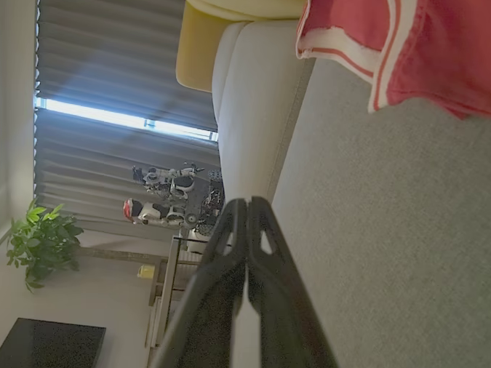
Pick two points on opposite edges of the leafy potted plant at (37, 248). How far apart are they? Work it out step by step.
Real size ≈ 69.8 cm
Edges: (17, 266), (75, 218)
Size in pixels = √((75 − 17)² + (266 − 218)²) = 75 px
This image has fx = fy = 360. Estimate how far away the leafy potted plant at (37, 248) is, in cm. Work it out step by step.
Distance = focal length × real size ÷ size in pixels = 360 × 69.8 ÷ 75 = 335.0 cm
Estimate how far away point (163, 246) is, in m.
4.272
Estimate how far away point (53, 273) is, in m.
3.484
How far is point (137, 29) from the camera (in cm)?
355.8
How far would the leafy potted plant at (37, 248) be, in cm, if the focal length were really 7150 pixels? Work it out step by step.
Distance = focal length × real size ÷ size in pixels = 7150 × 69.8 ÷ 75 = 6654.3 cm
